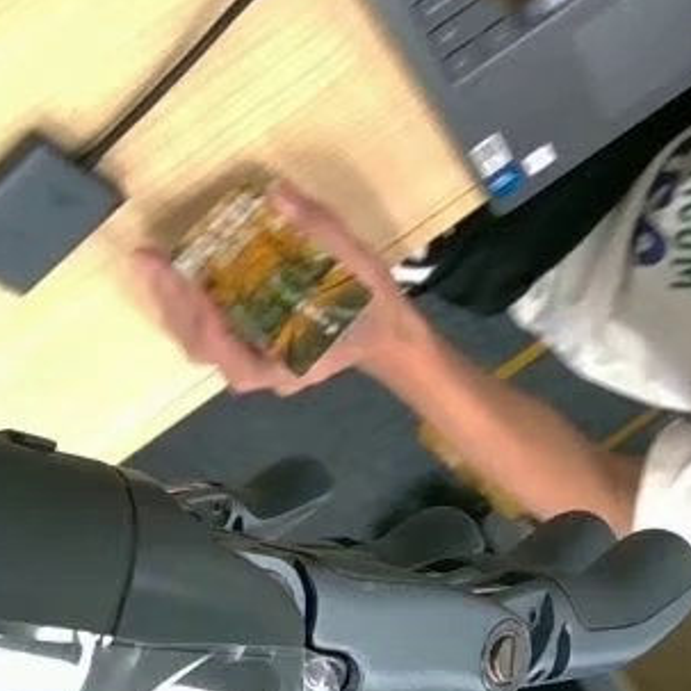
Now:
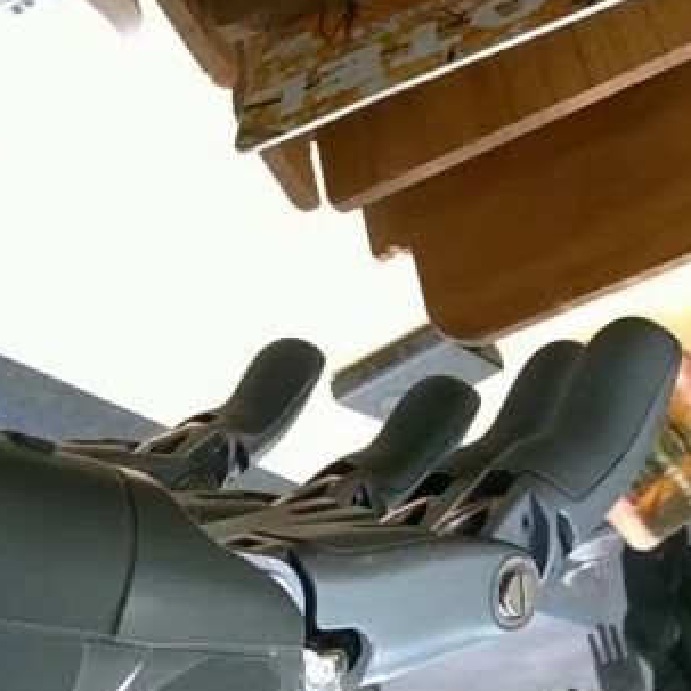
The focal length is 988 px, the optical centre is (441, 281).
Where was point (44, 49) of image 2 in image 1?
out of view
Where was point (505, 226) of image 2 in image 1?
out of view
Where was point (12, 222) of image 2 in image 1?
out of view
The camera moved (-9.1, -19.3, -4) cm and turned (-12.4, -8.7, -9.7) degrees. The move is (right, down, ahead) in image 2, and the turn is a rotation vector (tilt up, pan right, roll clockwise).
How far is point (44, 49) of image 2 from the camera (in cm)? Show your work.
Match in image 1: out of view, so can't triangulate
Depth by eye ≈ 24.3 cm
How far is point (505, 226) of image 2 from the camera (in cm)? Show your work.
Match in image 1: out of view, so can't triangulate
Depth by eye ≈ 18.5 cm
